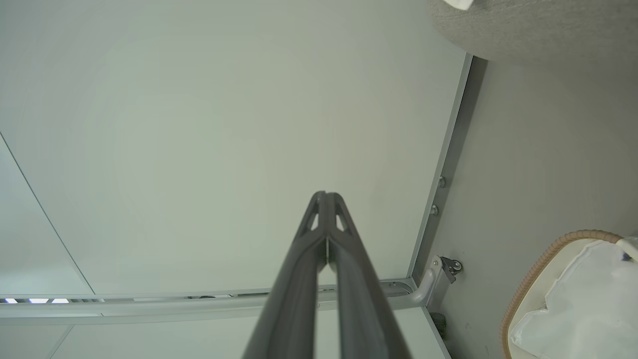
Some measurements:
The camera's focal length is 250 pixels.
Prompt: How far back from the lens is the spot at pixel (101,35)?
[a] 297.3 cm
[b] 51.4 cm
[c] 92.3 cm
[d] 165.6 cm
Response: [b] 51.4 cm

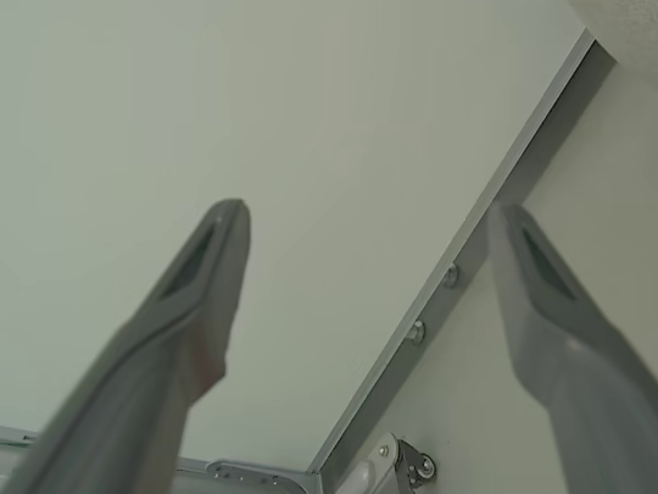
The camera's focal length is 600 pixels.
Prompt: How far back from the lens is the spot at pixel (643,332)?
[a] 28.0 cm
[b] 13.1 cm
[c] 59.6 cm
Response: [c] 59.6 cm

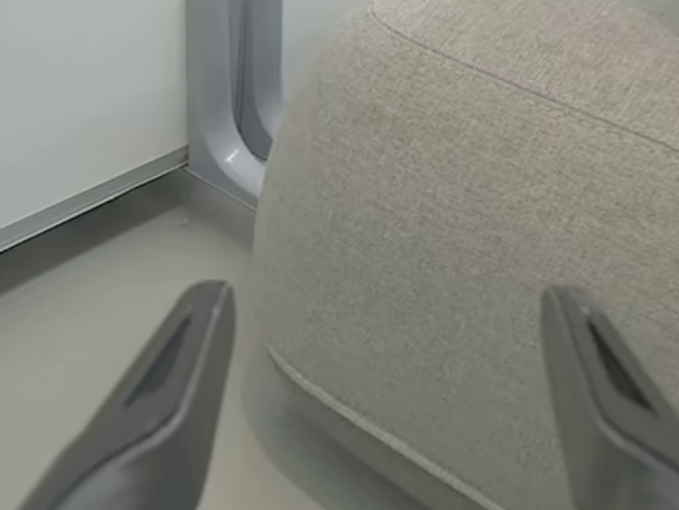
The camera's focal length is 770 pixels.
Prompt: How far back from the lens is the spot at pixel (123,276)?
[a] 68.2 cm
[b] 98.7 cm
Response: [a] 68.2 cm

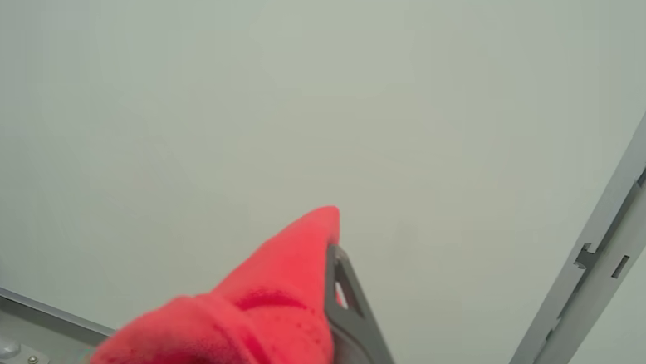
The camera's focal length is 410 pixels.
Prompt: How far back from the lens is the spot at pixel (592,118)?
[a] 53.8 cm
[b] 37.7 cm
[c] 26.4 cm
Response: [a] 53.8 cm

